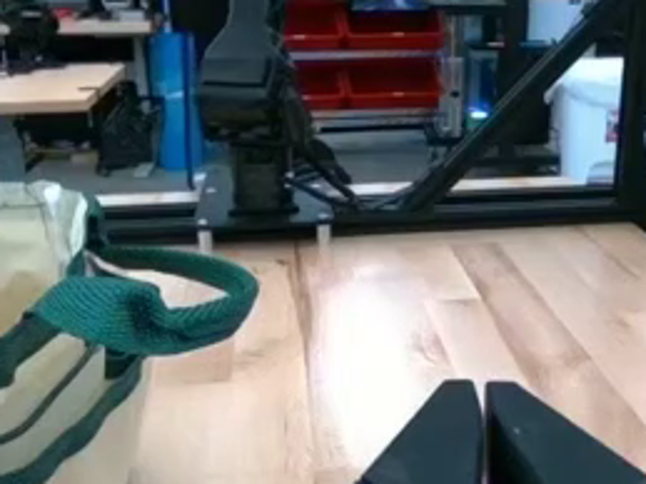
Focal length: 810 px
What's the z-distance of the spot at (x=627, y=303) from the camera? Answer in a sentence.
The camera is separated from the spot at (x=627, y=303) by 0.588 metres.
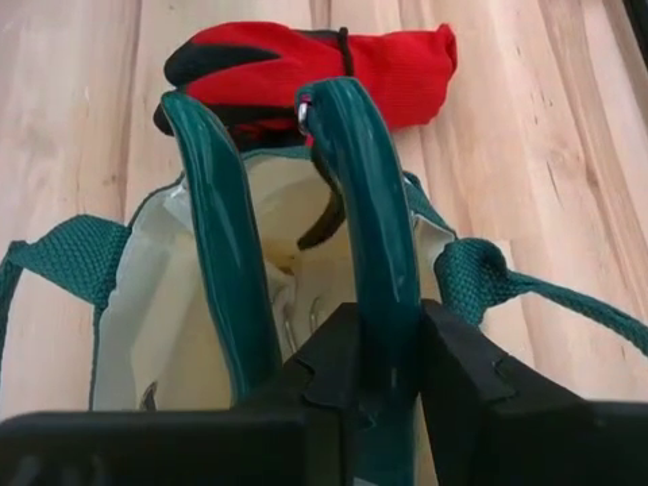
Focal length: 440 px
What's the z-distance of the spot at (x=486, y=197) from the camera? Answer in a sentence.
The camera is separated from the spot at (x=486, y=197) by 0.290 metres.
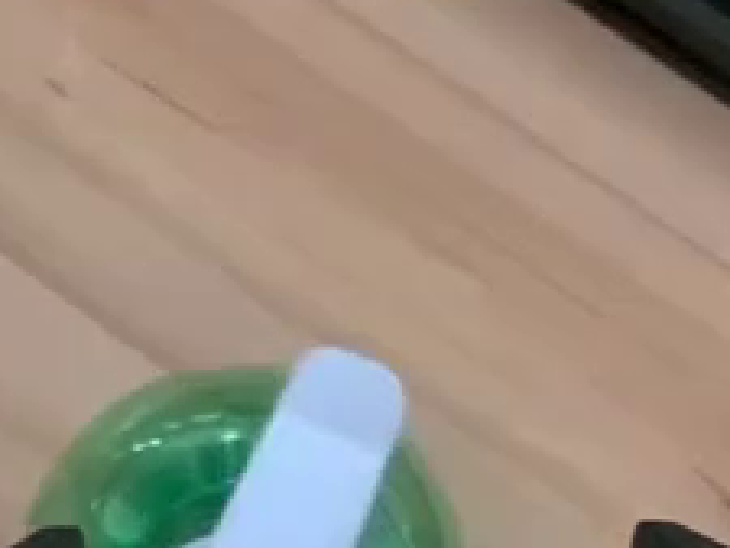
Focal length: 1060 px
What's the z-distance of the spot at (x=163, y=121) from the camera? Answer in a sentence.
The camera is separated from the spot at (x=163, y=121) by 0.258 metres.
